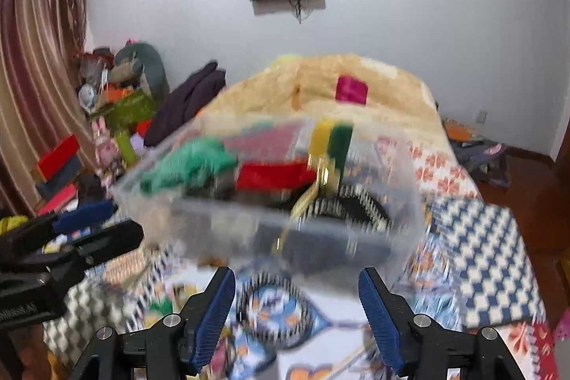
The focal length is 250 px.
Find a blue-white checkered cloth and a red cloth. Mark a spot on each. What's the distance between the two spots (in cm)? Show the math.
Blue-white checkered cloth: pixel (488, 251), depth ≈ 20.0 cm
Red cloth: pixel (274, 176), depth ≈ 19.2 cm
Offset in the image plane ≈ 23.5 cm
Depth offset = 20.0 - 19.2 = 0.8 cm
Total distance = sqrt(offset in the image plane^2 + depth offset^2) = sqrt(23.5^2 + 0.8^2) = 23.5 cm
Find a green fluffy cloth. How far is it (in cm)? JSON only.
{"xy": [187, 166], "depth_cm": 17.3}
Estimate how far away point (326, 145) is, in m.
0.218
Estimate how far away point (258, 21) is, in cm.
110.3
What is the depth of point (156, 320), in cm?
15.5
